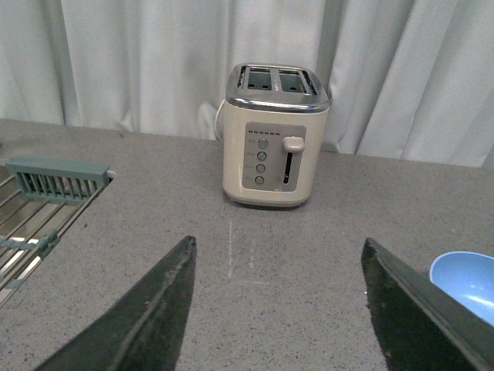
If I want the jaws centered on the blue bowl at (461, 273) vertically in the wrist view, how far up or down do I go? 0.209 meters down
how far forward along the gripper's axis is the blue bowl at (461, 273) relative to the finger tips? 0.193 meters
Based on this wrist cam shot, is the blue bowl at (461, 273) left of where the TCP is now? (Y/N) N
